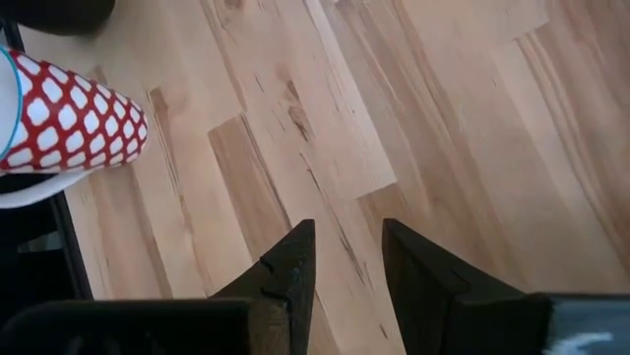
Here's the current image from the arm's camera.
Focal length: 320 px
For the red-and-white patterned mug at (x=73, y=126) to reach the handle at (x=18, y=198), which vertical direction in the image does it need to move?
down
Lateral alignment with the red-and-white patterned mug at (x=73, y=126): which direction should the gripper move?
left
Is 6 centimetres of forward travel too little to carry the fingertips to the point where they line up with the handle at (x=18, y=198)?
yes
